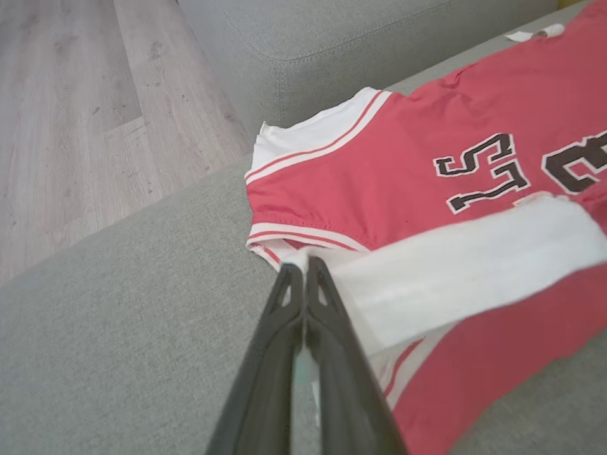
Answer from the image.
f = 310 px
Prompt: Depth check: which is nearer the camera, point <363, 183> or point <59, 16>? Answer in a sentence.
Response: Point <363, 183> is the nearer one.

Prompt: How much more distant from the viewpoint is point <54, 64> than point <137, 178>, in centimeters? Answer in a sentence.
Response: It's 42.9 centimeters deeper.

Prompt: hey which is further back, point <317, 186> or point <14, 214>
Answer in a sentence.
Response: It would be point <14, 214>.

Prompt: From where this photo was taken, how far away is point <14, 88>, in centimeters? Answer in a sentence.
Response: Point <14, 88> sits about 121.5 centimeters away.

